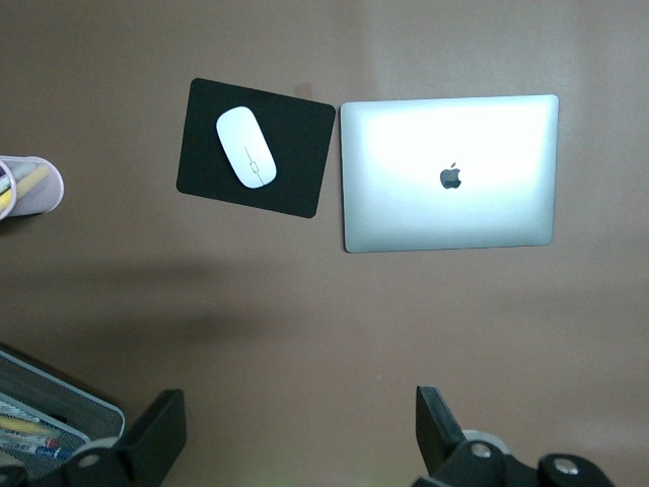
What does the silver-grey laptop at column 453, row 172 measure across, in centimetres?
Just about 20.8 centimetres.

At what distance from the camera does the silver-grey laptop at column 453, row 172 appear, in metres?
About 0.556 metres from the camera.

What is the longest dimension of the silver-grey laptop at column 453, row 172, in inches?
It measures roughly 11.9 inches.

